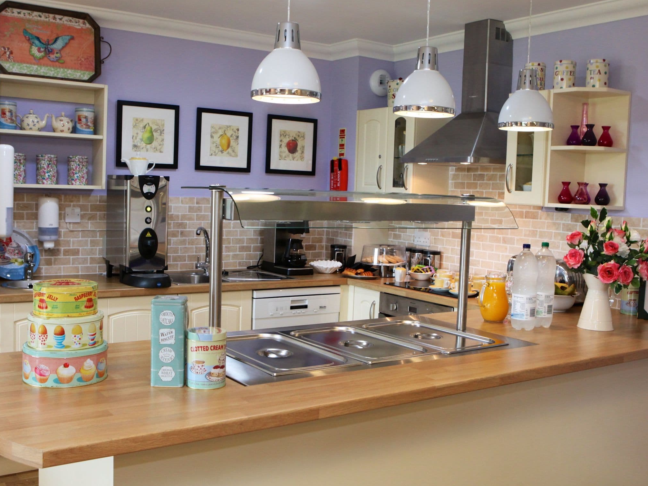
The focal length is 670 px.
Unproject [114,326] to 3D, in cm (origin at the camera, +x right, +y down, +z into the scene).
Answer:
(-118, 47, 377)

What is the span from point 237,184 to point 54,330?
123 inches

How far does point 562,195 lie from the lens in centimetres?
368

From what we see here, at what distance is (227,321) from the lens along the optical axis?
4.15 meters

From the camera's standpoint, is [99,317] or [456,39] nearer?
[99,317]

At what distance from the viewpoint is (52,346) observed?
1.80m

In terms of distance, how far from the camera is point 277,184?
500 cm

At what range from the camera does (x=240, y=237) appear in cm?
485

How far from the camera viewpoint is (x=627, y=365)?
2838 millimetres

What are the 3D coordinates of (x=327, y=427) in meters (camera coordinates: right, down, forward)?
(0.01, 0.53, 1.94)

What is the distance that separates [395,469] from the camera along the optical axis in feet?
6.91

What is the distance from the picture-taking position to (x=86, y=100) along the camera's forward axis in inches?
165

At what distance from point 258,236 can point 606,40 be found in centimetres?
259

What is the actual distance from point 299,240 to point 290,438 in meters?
2.96

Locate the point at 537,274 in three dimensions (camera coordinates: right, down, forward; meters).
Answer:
(0.91, 0.13, 2.87)

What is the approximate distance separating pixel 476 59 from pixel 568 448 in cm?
234

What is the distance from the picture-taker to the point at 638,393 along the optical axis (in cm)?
292

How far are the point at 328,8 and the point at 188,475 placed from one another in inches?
116

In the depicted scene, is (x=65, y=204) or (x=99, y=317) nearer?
(x=99, y=317)

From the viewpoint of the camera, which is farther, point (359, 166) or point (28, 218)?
point (359, 166)

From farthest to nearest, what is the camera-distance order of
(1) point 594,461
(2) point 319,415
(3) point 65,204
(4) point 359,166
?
(4) point 359,166 → (3) point 65,204 → (1) point 594,461 → (2) point 319,415

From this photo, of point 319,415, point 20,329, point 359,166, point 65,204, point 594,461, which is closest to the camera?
point 319,415

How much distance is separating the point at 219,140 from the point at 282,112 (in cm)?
55
